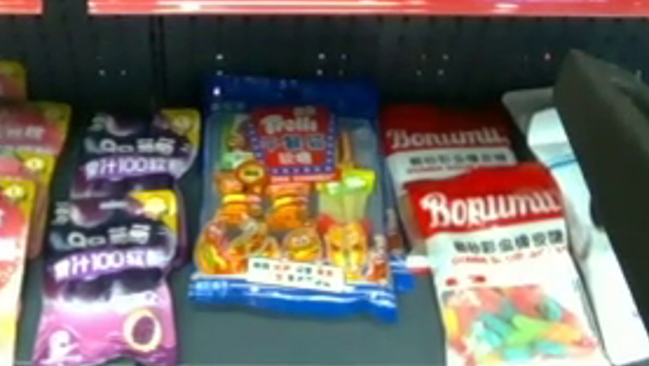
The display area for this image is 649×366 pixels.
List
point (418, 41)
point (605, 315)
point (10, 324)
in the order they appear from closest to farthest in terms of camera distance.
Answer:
point (10, 324), point (605, 315), point (418, 41)

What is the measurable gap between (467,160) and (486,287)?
115 millimetres

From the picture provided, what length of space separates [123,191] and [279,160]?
13.6 cm

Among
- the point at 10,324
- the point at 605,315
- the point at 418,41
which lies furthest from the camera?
the point at 418,41

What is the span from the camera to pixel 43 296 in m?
0.569

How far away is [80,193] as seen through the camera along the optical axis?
63.0 centimetres

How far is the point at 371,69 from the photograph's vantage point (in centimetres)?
74.6

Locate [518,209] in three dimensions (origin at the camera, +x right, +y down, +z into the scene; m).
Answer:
(0.152, 0.020, 0.641)

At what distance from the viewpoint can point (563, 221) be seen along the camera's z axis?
2.116 feet

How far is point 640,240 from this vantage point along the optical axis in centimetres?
11.3

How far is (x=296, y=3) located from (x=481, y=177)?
1.360ft

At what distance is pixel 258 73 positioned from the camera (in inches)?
28.68

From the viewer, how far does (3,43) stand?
685 mm

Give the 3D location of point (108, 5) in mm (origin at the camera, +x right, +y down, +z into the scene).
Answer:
(-78, -64, 264)

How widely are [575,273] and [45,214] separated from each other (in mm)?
422

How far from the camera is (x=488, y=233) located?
0.631m

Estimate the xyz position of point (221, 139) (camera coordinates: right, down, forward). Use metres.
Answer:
(-0.090, -0.038, 0.658)

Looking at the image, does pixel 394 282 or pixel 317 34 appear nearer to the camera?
pixel 394 282

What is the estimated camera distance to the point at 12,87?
68.6 cm

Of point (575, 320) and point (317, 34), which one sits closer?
point (575, 320)

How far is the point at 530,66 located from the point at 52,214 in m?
0.467

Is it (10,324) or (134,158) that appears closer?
(10,324)
